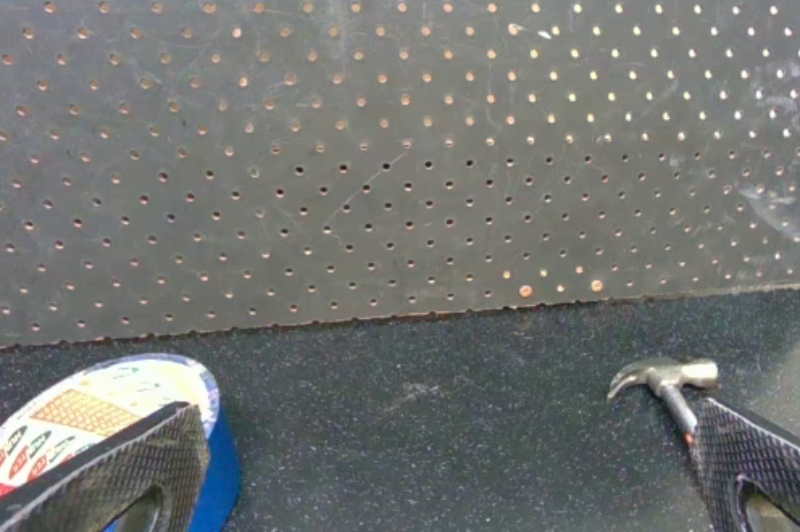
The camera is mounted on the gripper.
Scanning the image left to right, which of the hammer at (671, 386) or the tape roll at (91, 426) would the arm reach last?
The hammer.

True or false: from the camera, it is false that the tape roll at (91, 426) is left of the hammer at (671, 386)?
False.

